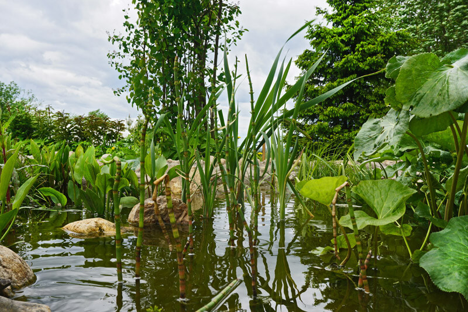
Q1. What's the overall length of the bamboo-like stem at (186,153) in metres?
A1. 0.59 m

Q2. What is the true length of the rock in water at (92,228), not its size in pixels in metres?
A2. 0.27 m

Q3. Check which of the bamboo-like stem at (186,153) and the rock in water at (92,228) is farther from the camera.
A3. The rock in water

